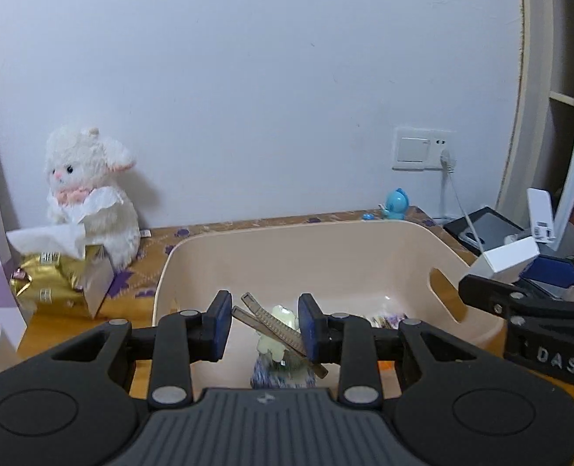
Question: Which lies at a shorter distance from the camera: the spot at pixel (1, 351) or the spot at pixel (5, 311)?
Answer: the spot at pixel (1, 351)

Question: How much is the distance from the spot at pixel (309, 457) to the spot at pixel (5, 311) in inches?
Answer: approx. 27.5 inches

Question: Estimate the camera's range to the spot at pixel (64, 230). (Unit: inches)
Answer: approx. 14.0 inches

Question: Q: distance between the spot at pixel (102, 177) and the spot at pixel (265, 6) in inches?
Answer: approx. 14.8 inches

